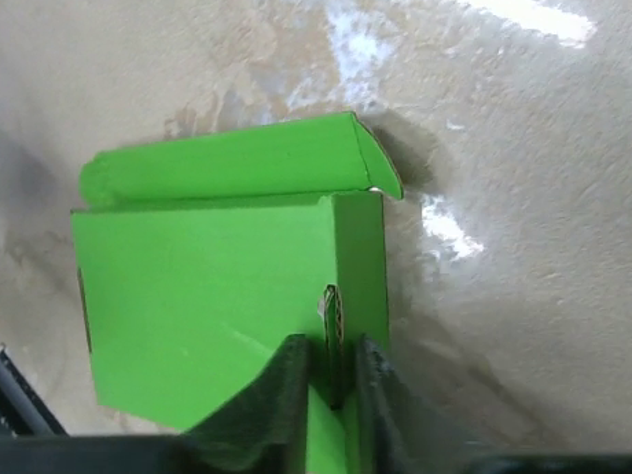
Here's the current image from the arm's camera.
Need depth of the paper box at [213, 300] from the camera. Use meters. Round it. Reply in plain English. Around 0.17 m.
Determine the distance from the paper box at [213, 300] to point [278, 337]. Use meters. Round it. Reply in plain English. Looks like 0.03 m.
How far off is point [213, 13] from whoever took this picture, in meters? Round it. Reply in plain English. Depth: 0.19 m.
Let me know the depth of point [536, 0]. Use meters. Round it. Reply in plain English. Its depth is about 0.13 m.
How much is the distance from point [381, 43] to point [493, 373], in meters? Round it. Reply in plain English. ~0.10 m
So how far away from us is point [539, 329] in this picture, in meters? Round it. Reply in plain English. Close to 0.13 m.
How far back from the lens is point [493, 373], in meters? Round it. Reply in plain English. Depth: 0.14 m.
